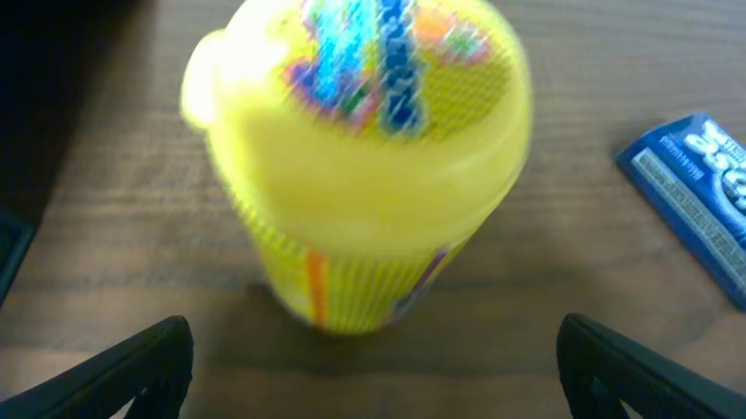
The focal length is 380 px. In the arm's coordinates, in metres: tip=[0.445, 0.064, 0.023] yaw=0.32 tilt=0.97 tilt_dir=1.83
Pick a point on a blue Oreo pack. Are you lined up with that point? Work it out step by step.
Blue Oreo pack: at (682, 163)
Where the gripper would land if lowered straight down: (361, 365)
Gap right in the image: about 0.124 m
Gap up in the image: about 0.074 m
Image right, in the arm's axes = (cos(yaw), sin(yaw)) = (cos(0.32), sin(0.32)) = (0.949, 0.315)
Image up, in the arm's axes = (-sin(yaw), cos(yaw)) = (-0.315, 0.949)
Move = gap right * image right + gap up * image up = 0.124 * (0.949, 0.315) + 0.074 * (-0.315, 0.949) = (0.094, 0.109) m
Goal = tip + move = (0.445, 0.064) + (0.094, 0.109) = (0.539, 0.173) m
Distance to move = sqrt(0.094^2 + 0.109^2) = 0.144 m
Lined up (within 0.02 m)? 0.144 >= 0.02, so no
